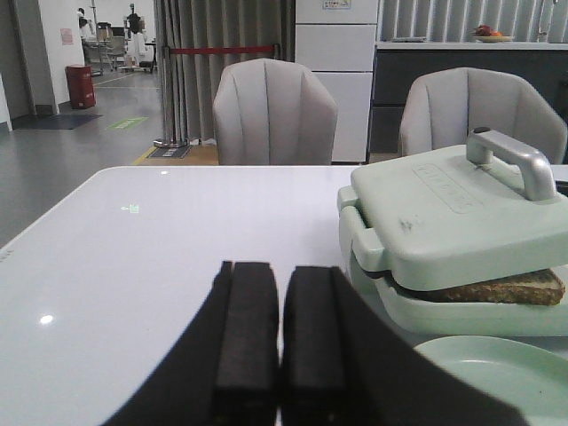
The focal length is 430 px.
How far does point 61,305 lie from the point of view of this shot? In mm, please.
448 mm
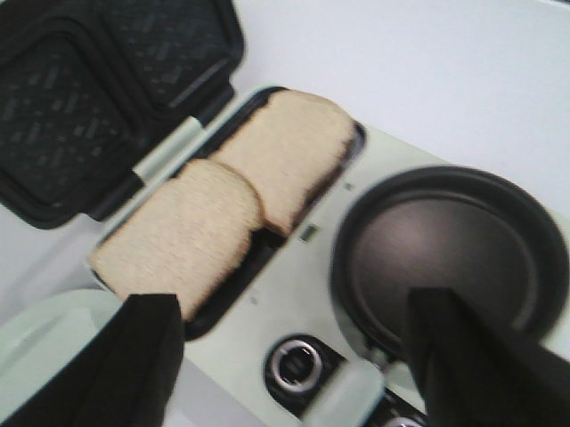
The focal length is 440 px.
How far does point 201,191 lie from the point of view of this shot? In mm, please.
362 mm
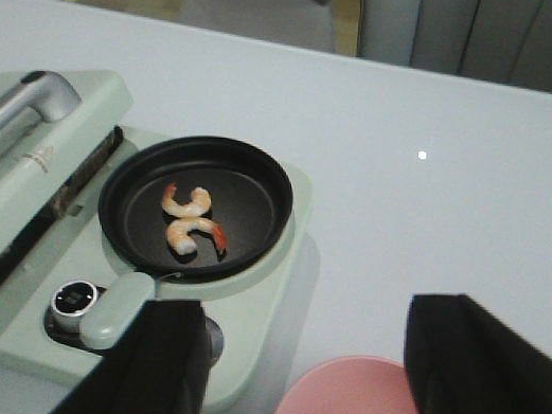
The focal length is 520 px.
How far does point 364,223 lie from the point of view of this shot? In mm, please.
542 mm
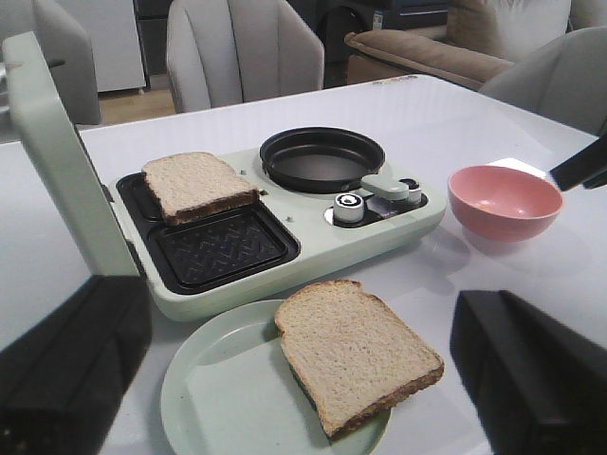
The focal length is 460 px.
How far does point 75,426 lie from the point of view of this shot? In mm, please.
71 mm
